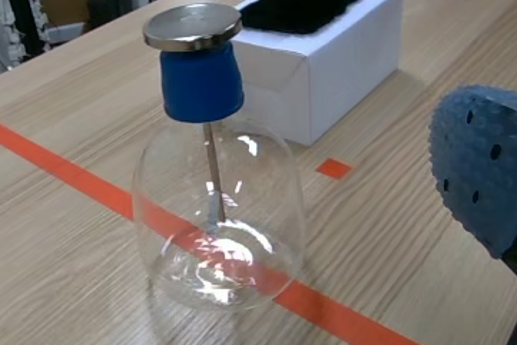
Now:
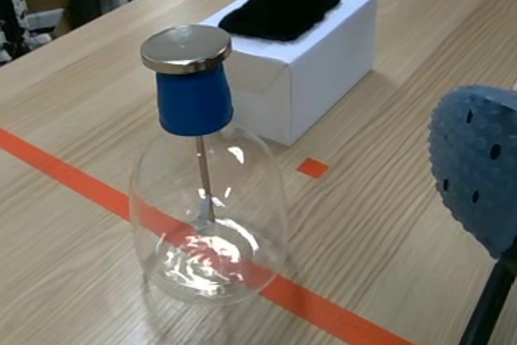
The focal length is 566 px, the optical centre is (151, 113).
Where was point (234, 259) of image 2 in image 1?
[246, 263]
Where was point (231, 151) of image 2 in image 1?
[241, 139]
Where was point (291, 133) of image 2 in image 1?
[311, 133]
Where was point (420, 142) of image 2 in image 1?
hidden
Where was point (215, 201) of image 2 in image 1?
[226, 199]
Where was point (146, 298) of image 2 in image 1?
[151, 303]
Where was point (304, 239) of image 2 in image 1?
[324, 243]
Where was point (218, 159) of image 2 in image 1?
[229, 154]
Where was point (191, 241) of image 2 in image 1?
[201, 244]
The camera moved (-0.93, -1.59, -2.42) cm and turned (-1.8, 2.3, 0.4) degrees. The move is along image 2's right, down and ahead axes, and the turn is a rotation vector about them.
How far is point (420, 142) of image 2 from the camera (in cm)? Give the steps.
Match in image 1: hidden, so can't triangulate
Depth by eye ≈ 44.3 cm
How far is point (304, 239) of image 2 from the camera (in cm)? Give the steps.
Match in image 1: (324, 243)
Lens distortion: small
With the camera's turn undone = (324, 243) rotated by (1.8, -2.3, -0.4) degrees = (299, 222)
Parallax in y = 222 - 239 = -17 px
Pixels from centre = 222 - 113 = 109 px
Depth = (focal length * move down - pixels from centre * move ahead) / parallax = (566 * (-1.59) - 109 * (-2.42)) / (-17) = (-899.94 - (-263.78)) / (-17) = -636.16 / (-17) = 37.4 cm
